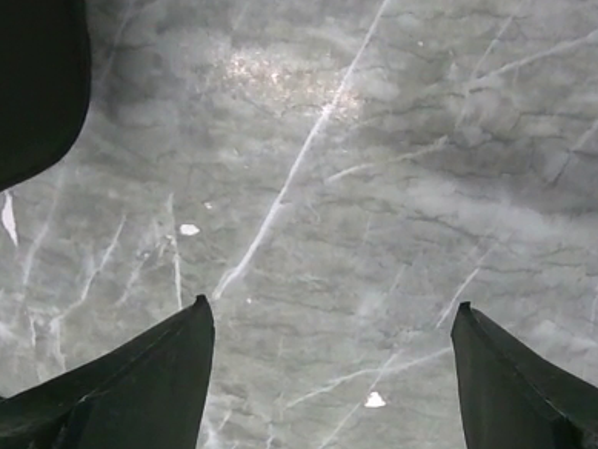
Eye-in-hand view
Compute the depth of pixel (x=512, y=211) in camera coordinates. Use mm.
Around 202 millimeters.
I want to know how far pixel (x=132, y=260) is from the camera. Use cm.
Around 26.5 centimeters.
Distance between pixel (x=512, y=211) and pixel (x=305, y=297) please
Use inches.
Around 3.5 inches.
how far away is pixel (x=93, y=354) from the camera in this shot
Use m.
Around 0.300 meters.
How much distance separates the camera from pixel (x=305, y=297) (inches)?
Around 9.6 inches.
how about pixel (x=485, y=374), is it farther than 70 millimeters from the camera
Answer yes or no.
Yes.
